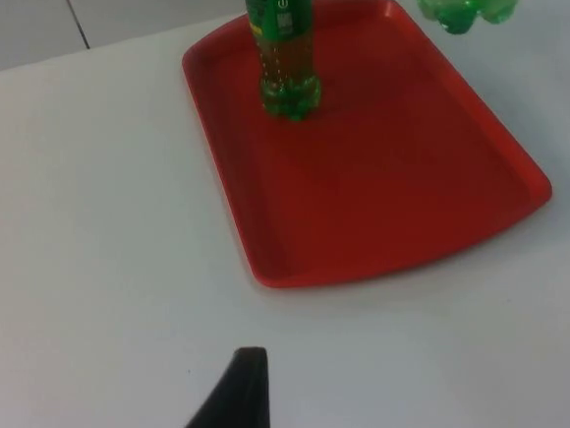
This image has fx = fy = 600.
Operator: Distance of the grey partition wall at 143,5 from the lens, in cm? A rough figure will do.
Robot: Maybe 70 centimeters.
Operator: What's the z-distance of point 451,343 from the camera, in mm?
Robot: Roughly 431 millimeters from the viewpoint.
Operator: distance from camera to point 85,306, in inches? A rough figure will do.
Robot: I'd estimate 19 inches.
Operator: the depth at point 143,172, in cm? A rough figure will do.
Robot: The camera is 57 centimeters from point 143,172.
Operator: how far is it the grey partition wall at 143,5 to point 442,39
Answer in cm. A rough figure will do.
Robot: About 34 centimeters.
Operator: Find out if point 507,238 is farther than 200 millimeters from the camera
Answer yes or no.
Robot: Yes
